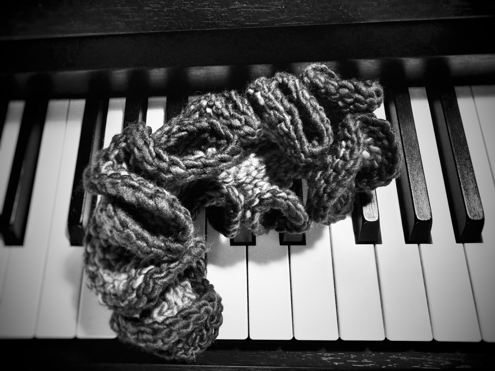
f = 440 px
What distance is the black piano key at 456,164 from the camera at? 25.8 cm.
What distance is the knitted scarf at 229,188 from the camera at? 23.5 cm.
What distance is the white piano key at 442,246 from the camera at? 25.4 cm.
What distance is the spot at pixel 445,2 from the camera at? 24.7 cm.
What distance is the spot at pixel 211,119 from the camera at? 23.4 cm.
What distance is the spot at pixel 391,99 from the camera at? 27.6 cm.
